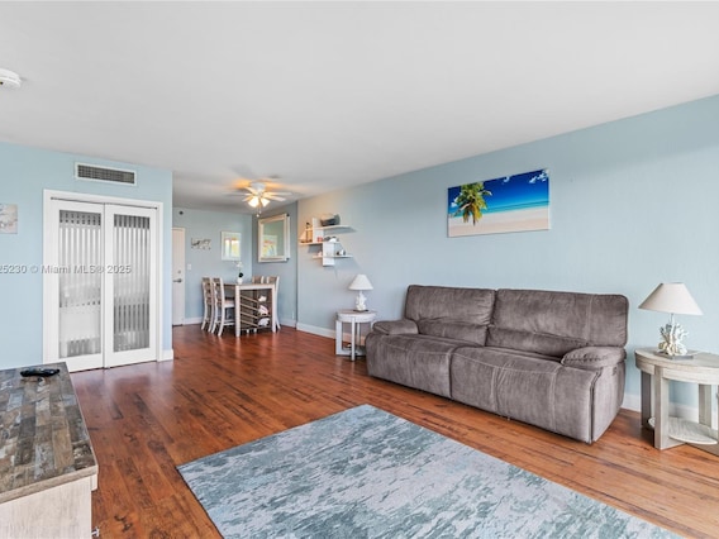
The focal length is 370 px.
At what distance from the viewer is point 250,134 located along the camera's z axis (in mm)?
3469

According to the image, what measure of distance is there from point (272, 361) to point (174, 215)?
15.3 ft

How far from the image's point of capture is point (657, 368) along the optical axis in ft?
7.77

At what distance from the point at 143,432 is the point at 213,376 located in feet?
4.45

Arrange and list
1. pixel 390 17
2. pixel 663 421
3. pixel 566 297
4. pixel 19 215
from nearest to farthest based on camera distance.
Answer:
pixel 390 17 < pixel 663 421 < pixel 566 297 < pixel 19 215

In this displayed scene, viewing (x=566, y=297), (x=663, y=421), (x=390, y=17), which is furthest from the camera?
(x=566, y=297)

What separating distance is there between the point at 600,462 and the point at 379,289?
11.3ft

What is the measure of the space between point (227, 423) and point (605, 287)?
330 centimetres

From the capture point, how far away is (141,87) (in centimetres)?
258

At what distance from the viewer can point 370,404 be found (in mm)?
3219

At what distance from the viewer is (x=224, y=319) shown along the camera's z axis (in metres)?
7.12

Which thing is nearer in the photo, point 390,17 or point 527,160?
point 390,17

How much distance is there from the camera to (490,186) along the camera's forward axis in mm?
3916

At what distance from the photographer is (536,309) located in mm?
3329

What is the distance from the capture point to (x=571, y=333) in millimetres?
3073

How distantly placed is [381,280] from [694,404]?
3.52 m

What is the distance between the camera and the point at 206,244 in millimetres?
8077

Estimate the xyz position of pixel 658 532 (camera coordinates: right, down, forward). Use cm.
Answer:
(134, 117, 159)

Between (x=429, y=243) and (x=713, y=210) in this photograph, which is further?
(x=429, y=243)

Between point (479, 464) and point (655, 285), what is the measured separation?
2.04 meters

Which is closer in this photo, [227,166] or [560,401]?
[560,401]

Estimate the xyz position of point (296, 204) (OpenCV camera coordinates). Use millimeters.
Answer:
(-1180, -1239, 7032)

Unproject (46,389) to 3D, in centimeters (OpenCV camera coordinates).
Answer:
(-162, 62, 196)
